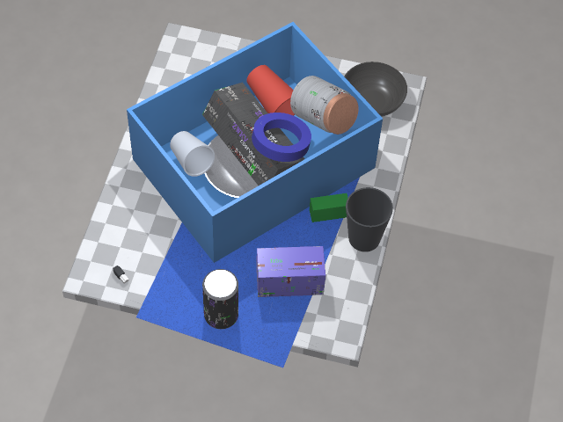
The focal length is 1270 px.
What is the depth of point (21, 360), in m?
3.24
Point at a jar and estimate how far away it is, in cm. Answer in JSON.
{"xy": [324, 105], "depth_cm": 245.5}
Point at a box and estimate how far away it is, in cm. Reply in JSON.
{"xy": [237, 128], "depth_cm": 251.5}
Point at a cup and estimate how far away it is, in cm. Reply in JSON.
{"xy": [369, 214], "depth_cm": 251.6}
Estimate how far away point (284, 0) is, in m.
3.92
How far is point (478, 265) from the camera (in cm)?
343.0
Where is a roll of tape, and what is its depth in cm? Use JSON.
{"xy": [279, 149], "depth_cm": 244.4}
